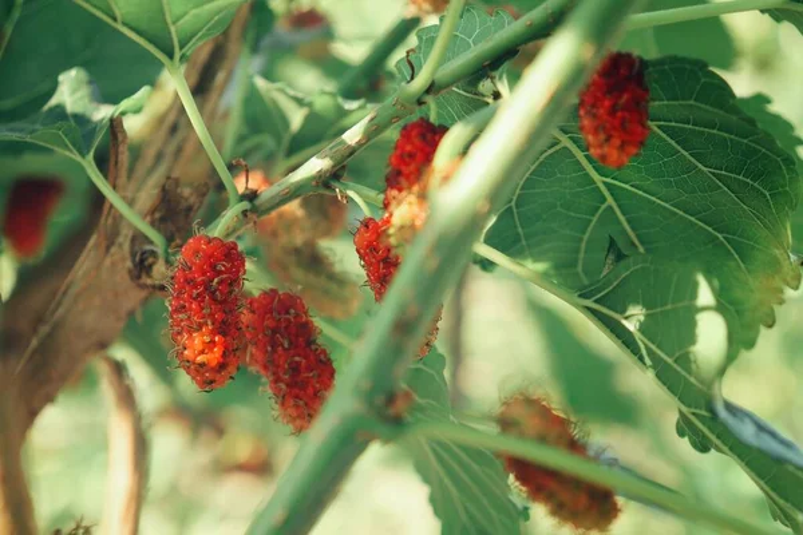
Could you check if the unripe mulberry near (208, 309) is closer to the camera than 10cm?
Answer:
No.
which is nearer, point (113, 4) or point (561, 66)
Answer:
Point (561, 66).
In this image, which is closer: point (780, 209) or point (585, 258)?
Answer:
Point (780, 209).
